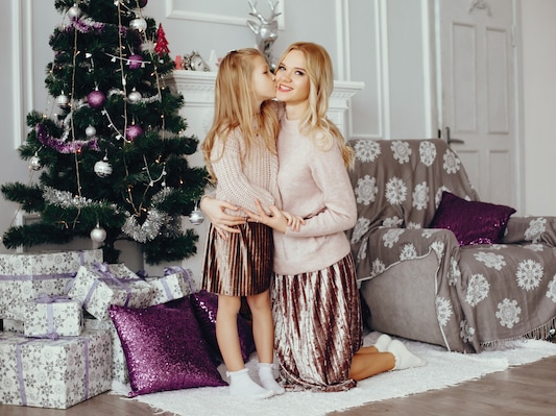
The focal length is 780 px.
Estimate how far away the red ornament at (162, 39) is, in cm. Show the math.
Opposite edges: (159, 23), (164, 54)
Actual span ~ 13.6 cm
Span in the image = sqrt((164 - 159)**2 + (54 - 23)**2) = 31 px
Depth = focal length * actual span / span in the image = 780 * 13.6 / 31 = 342.2 cm
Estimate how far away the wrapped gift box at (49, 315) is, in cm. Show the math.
Opposite edges: (23, 318), (83, 318)
Actual span ~ 20.9 cm
Span in the image = 83 - 23 = 60 px
Depth = focal length * actual span / span in the image = 780 * 20.9 / 60 = 271.7 cm
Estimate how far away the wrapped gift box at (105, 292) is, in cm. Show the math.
Opposite edges: (67, 293), (154, 293)
Actual span ~ 31.5 cm
Span in the image = 154 - 67 = 87 px
Depth = focal length * actual span / span in the image = 780 * 31.5 / 87 = 282.4 cm
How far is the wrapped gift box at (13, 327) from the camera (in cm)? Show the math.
Opposite edges: (2, 324), (23, 327)
Actual span ~ 7.8 cm
Span in the image = sqrt((23 - 2)**2 + (327 - 324)**2) = 21 px
Depth = focal length * actual span / span in the image = 780 * 7.8 / 21 = 289.7 cm
